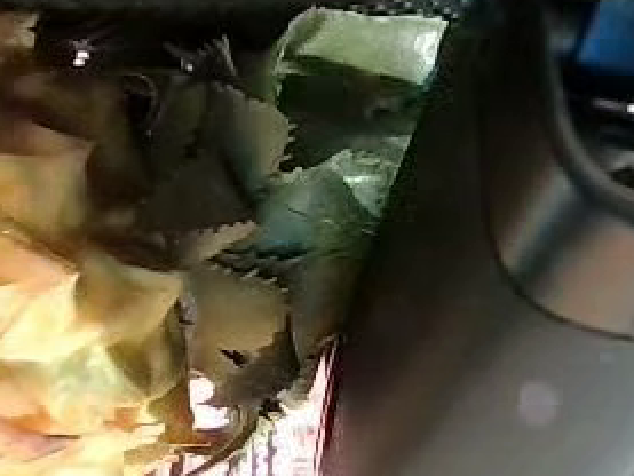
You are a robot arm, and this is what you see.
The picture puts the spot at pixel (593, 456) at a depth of 0.069 m.
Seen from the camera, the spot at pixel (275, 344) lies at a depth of 0.088 m.
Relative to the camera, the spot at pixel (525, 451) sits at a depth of 0.069 m.
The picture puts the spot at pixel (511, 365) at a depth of 0.061 m.
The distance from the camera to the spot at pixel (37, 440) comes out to 0.080 m.
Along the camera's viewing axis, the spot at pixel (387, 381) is 0.073 m out.
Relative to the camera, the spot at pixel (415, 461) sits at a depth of 0.075 m.
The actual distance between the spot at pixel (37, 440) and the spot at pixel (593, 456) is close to 0.061 m.
